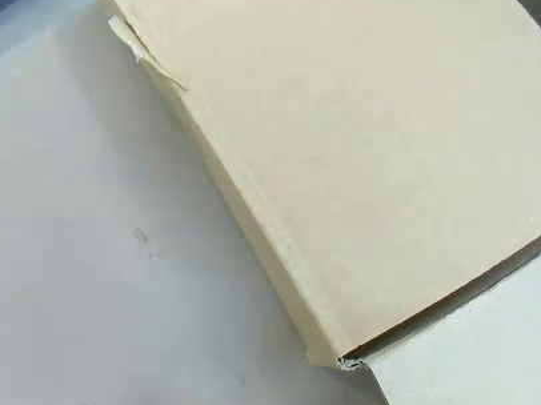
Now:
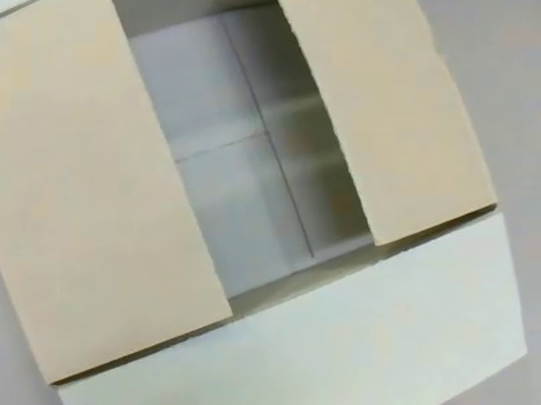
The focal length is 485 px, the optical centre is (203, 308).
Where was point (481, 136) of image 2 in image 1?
out of view
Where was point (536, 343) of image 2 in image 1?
out of view
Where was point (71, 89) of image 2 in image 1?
out of view
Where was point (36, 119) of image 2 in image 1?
out of view
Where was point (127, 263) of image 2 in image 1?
[453, 93]
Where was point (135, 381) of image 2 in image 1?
[514, 316]
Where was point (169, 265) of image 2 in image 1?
[520, 94]
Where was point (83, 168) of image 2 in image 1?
out of view
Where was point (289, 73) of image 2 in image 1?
out of view
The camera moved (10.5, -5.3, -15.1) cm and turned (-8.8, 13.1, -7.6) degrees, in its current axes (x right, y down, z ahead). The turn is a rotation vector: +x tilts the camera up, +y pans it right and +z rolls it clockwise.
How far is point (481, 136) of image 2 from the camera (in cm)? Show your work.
Match in image 1: out of view, so can't triangulate
Estimated depth ~ 41.6 cm
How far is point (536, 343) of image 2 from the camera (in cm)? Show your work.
Match in image 1: out of view, so can't triangulate
Estimated depth ~ 43.5 cm
